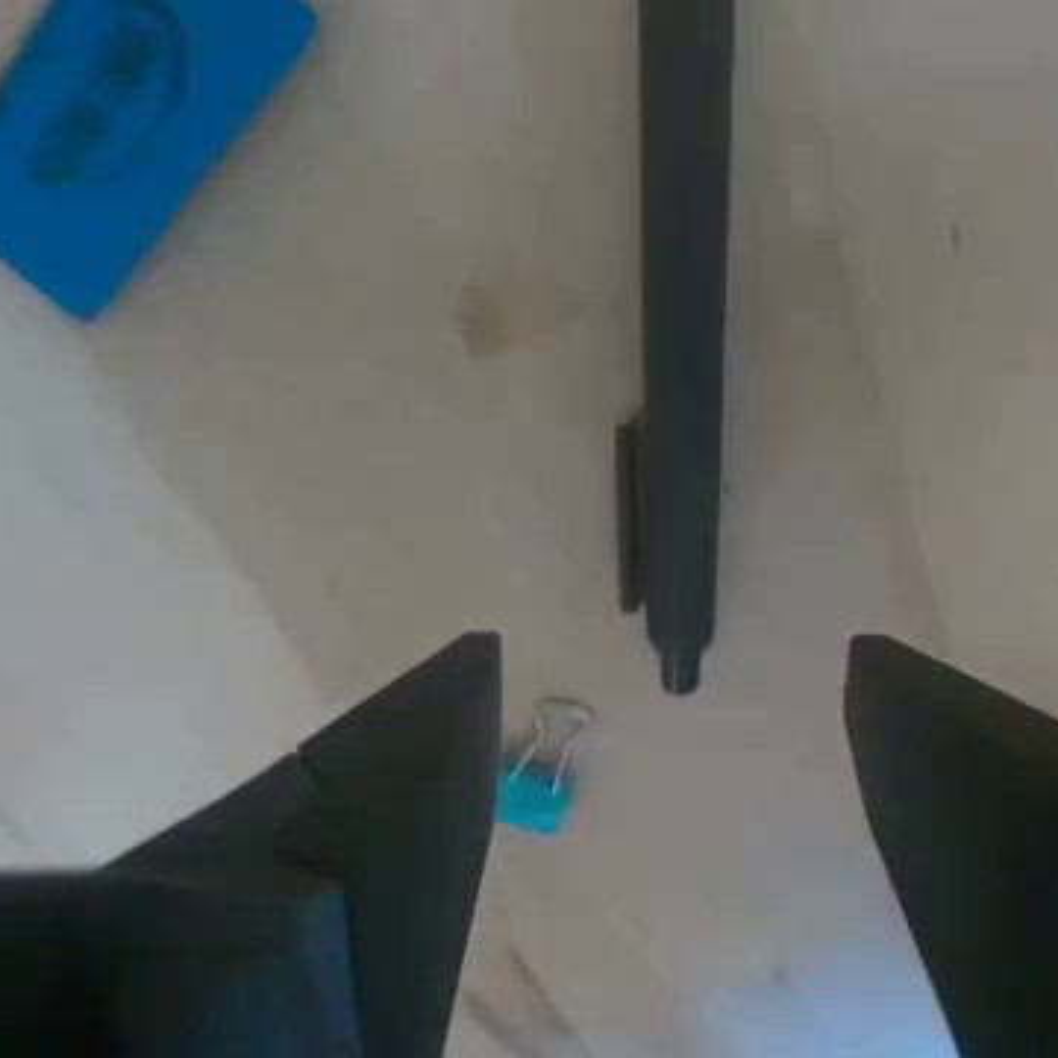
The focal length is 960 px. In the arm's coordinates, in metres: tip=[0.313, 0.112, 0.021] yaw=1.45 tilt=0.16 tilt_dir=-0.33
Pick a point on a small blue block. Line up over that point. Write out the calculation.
Small blue block: pixel (136, 86)
Where the gripper would land: (690, 573)
Gap right in the picture ≈ -0.061 m
Gap up in the picture ≈ 0.062 m
Picture right, in the arm's axes = (cos(yaw), sin(yaw)) = (cos(1.45), sin(1.45)) = (0.121, 0.993)
Picture up, in the arm's axes = (-sin(yaw), cos(yaw)) = (-0.993, 0.121)
Move = gap right · picture right + gap up · picture up = -0.061 · (0.121, 0.993) + 0.062 · (-0.993, 0.121) = (-0.069, -0.053) m
New position = tip + move = (0.313, 0.112) + (-0.069, -0.053) = (0.244, 0.059) m
Length of the move = √((-0.069)² + (-0.053)²) = 0.087 m
Lined up before moving (within 0.02 m)? 0.087 ≥ 0.02, so no
